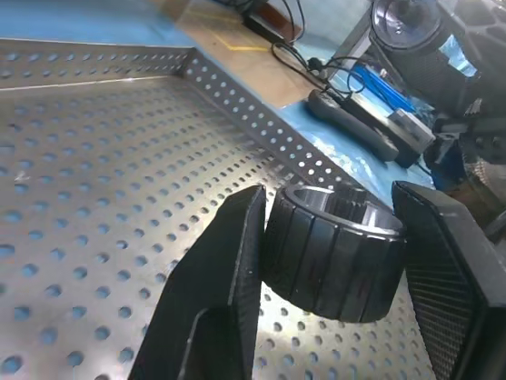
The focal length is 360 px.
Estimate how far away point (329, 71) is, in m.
0.911
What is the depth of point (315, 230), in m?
0.080
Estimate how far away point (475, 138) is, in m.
0.225
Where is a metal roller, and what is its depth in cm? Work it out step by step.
Pixel: (335, 251)
Edge pixels: (266, 230), (402, 269)
Apparent span = sqrt((402 - 266)**2 + (269 - 230)**2) = 141 px
True span ~ 3.4 cm
Depth = focal length * true span / apparent span = 360 * 3.4 / 141 = 8.7 cm
